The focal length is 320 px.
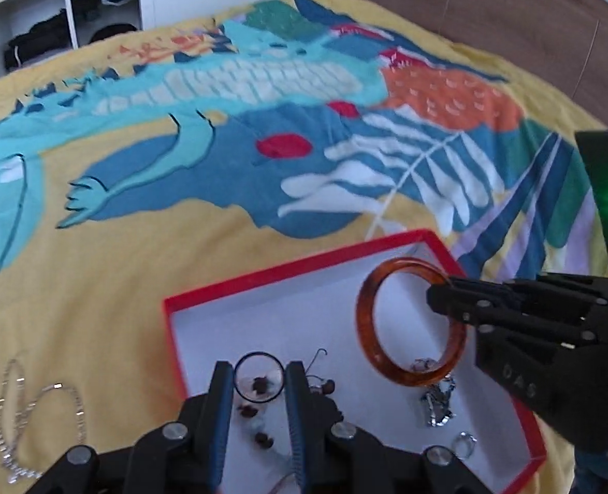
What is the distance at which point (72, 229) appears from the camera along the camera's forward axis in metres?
0.229

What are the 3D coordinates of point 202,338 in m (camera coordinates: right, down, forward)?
(-0.064, 0.058, 0.189)

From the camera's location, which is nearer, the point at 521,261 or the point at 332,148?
the point at 521,261

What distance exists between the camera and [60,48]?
2.751 feet

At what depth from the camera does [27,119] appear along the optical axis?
352 millimetres

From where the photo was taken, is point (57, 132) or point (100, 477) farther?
point (57, 132)

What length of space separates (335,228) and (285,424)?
0.158 metres

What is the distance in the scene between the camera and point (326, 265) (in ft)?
0.701

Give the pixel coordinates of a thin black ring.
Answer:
(259,356)

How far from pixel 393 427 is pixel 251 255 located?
159 mm

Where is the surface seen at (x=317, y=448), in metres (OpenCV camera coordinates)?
(0.005, 0.050, 0.068)

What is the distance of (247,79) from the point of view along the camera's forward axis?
458mm

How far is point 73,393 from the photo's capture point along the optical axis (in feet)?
0.484

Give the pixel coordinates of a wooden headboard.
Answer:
(497,1)

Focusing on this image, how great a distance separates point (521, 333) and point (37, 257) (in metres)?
0.341

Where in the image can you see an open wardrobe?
(57, 6)

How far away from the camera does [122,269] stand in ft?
0.689

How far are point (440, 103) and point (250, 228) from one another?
40.3 centimetres

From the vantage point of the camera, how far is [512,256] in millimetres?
280

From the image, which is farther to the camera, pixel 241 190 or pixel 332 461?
pixel 241 190

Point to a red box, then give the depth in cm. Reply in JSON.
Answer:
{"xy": [306, 266], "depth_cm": 20.5}
